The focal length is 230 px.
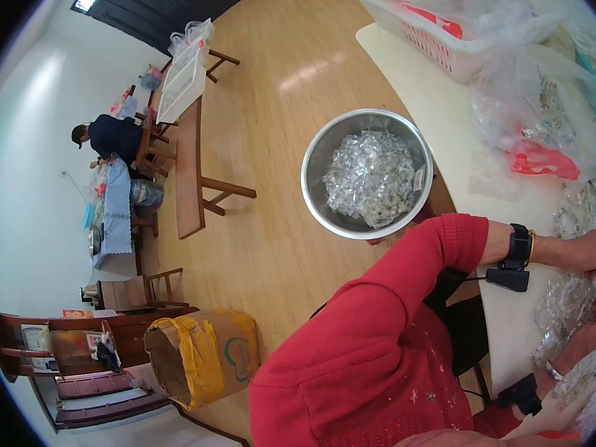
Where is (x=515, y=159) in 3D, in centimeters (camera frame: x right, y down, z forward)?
(31.8, -9.5, 20.9)

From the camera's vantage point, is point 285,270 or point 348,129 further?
point 285,270

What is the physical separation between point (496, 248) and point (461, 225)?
0.199 feet

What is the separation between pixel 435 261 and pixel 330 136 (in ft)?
1.877

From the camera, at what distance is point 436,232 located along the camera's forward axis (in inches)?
9.71

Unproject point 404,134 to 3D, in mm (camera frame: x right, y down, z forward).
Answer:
(317, -270, 595)

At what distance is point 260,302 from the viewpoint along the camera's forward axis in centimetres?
147.2

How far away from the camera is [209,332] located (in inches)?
42.77

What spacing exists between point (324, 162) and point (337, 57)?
123.2cm

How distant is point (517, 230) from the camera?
19.0 cm

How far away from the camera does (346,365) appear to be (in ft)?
0.470

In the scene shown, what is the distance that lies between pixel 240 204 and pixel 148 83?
4391mm

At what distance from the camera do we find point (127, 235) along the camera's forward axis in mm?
1800

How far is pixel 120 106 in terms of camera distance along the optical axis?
6.533 feet

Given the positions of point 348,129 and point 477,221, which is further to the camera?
point 348,129

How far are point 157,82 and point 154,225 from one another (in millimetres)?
3816

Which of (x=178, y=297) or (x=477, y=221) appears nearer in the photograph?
(x=477, y=221)

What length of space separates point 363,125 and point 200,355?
4.202 feet

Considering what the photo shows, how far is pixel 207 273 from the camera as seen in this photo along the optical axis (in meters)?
1.798

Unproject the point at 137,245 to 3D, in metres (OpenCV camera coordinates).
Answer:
(-2.179, 0.300, 2.515)

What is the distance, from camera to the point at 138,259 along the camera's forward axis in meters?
2.510

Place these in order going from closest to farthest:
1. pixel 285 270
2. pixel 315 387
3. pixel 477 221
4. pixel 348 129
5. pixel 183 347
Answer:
pixel 315 387 < pixel 477 221 < pixel 348 129 < pixel 183 347 < pixel 285 270

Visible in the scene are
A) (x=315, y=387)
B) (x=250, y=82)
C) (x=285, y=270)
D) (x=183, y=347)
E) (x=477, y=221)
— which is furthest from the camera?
(x=250, y=82)
